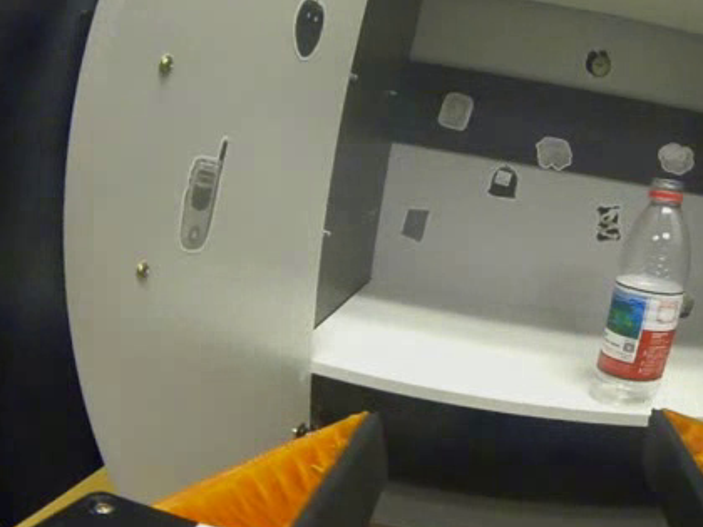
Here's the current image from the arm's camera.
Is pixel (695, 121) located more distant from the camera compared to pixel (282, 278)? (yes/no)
yes
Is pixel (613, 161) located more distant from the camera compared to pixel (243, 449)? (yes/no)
yes
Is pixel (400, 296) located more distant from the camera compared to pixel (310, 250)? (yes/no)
yes
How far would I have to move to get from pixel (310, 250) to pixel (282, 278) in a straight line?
approx. 2.1 inches
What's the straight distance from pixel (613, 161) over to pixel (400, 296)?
approx. 13.1 inches
